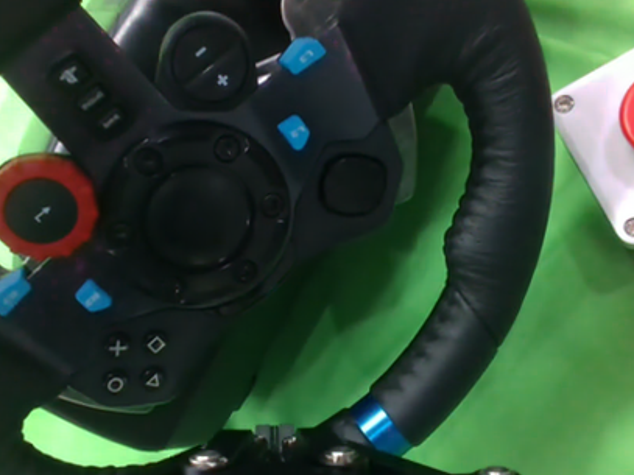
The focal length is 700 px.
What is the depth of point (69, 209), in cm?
23.6
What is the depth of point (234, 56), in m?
0.237
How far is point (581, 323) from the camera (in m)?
0.347
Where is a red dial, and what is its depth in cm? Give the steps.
Position in the image: (41, 206)
Endpoints: (42, 154), (42, 259)
Size in pixels = 259 - 154 = 105 px
Actual size ≈ 3.5 cm
Distance = focal length · actual size / size in pixels = 700 · 3.5 / 105 = 23.3 cm
